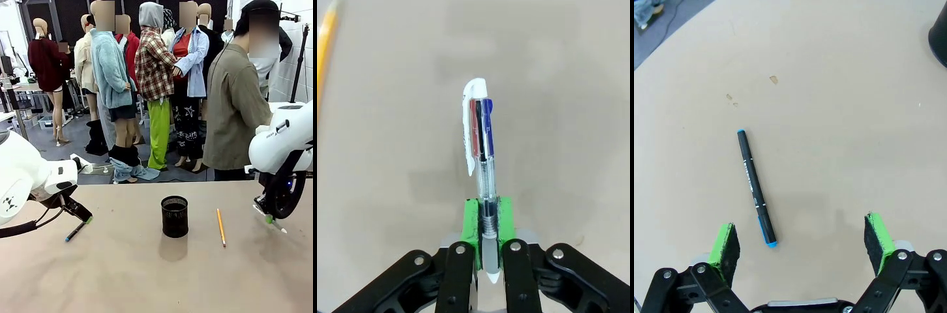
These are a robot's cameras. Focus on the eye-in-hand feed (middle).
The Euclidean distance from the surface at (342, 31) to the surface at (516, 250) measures 164 millimeters.
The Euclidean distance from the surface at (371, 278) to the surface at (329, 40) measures 224 millimeters.
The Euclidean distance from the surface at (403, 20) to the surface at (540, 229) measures 178 millimeters.
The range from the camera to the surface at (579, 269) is 85 millimeters.
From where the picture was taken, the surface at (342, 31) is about 140 millimeters away.
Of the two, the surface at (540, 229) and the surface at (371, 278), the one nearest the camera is the surface at (540, 229).
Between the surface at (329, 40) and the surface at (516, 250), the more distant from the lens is the surface at (329, 40).
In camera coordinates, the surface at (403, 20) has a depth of 137 millimeters.
